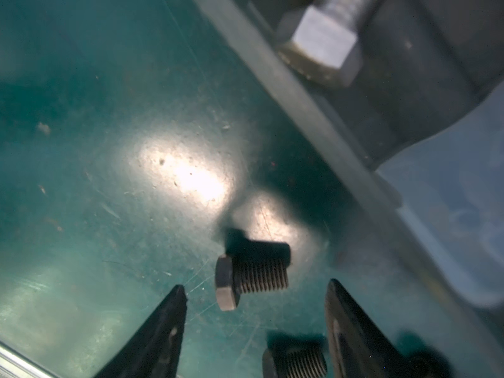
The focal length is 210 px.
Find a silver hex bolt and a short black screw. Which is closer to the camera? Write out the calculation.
Silver hex bolt: at (321, 49), depth ≈ 5.4 cm
Short black screw: at (250, 278), depth ≈ 10.1 cm
Depths: 5.4 < 10.1
Answer: silver hex bolt
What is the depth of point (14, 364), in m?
0.226
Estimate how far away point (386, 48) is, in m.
0.067
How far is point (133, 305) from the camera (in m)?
0.145
